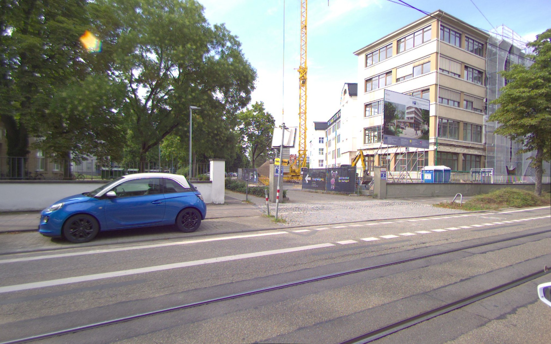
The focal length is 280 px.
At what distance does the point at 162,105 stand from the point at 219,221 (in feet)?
39.8

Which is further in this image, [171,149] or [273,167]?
[171,149]

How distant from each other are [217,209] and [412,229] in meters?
6.59

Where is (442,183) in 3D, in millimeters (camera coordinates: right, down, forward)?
(12318, 713, 21133)

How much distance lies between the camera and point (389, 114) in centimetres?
1889

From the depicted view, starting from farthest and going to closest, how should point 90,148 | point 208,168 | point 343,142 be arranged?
point 343,142 > point 90,148 > point 208,168

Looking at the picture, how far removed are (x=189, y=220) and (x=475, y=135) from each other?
47443mm

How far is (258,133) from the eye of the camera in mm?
44271

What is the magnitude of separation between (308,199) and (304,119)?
2903 cm

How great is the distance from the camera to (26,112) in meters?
15.4

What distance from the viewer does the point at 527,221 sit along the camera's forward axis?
9.69m

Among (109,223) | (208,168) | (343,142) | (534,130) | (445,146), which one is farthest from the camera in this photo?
(343,142)

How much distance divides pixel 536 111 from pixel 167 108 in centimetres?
2436

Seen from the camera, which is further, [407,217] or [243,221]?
[407,217]

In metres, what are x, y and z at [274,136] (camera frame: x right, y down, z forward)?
(-0.11, -1.23, 9.68)

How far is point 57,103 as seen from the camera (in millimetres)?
15125

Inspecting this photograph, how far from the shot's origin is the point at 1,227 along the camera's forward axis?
7026 millimetres

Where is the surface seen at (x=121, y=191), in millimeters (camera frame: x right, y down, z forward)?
(-3689, 409, 6677)

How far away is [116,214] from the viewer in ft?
21.1

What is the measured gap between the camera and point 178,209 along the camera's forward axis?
725 centimetres

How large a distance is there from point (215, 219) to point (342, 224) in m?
3.92

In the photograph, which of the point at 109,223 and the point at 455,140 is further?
the point at 455,140

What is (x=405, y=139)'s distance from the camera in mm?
19778
